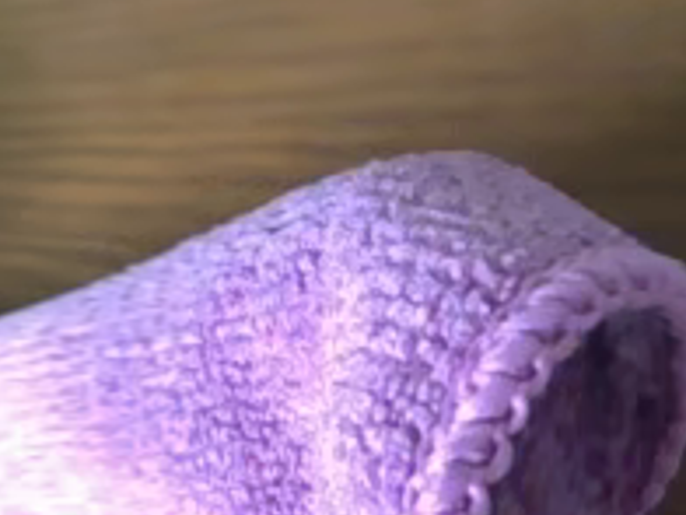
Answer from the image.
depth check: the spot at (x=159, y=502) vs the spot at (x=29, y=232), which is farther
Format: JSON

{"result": "spot at (x=29, y=232)"}

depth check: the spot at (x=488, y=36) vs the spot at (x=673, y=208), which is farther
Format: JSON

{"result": "spot at (x=488, y=36)"}

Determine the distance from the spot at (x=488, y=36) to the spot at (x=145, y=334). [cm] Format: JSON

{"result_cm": 7.6}

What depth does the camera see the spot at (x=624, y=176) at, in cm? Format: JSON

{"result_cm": 17.1}

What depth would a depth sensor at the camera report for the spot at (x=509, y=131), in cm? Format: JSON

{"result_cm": 18.6}

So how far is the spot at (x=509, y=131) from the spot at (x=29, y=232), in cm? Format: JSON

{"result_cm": 12.5}

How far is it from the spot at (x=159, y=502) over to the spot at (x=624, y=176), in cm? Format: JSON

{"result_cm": 9.3}

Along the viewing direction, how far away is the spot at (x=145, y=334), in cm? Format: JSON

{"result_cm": 18.8}

